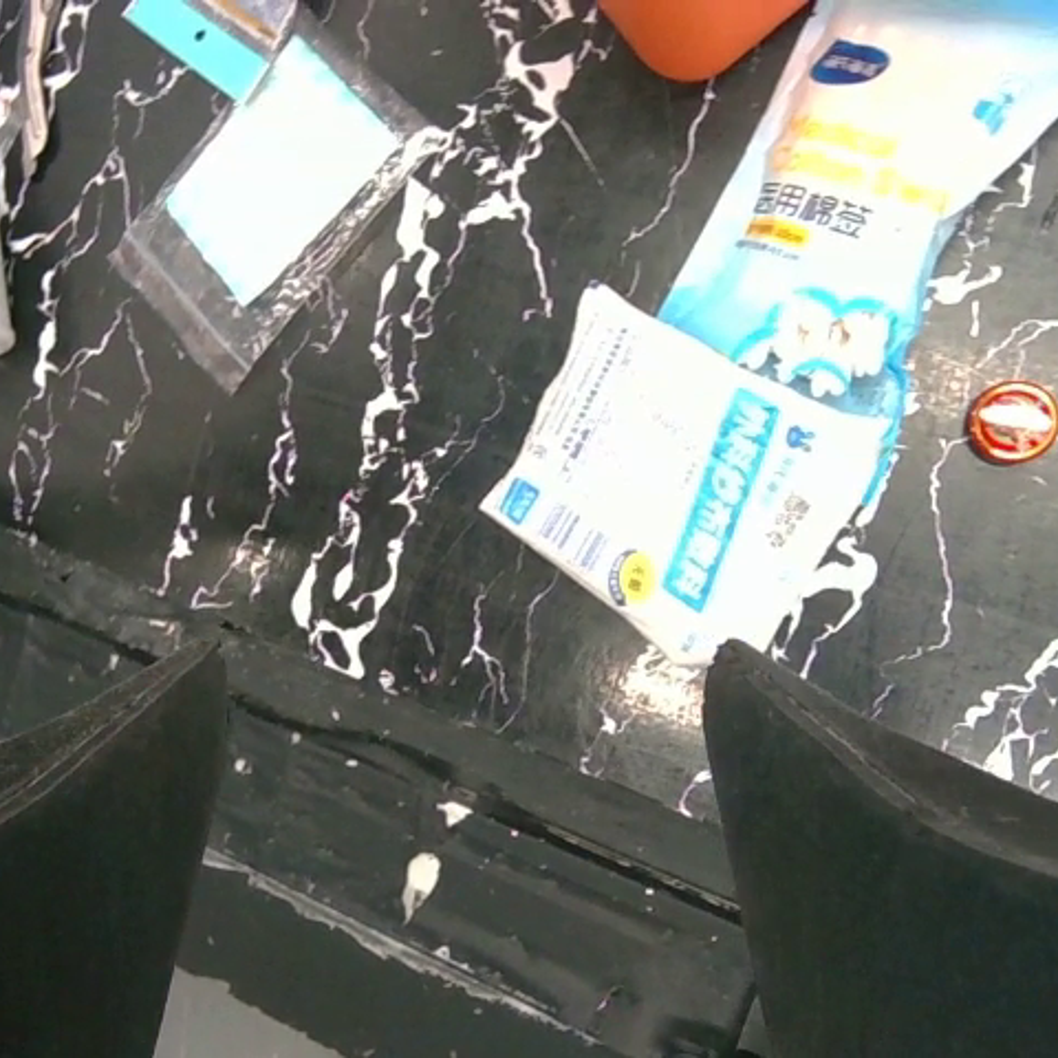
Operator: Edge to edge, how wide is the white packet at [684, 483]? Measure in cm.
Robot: 10.6cm.
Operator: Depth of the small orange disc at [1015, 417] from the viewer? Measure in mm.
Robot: 301mm.
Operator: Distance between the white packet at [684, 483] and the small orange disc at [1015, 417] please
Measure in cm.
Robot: 10.6cm.
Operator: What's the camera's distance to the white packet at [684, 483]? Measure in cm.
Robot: 31.2cm.
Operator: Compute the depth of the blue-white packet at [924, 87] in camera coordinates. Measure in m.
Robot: 0.291m.
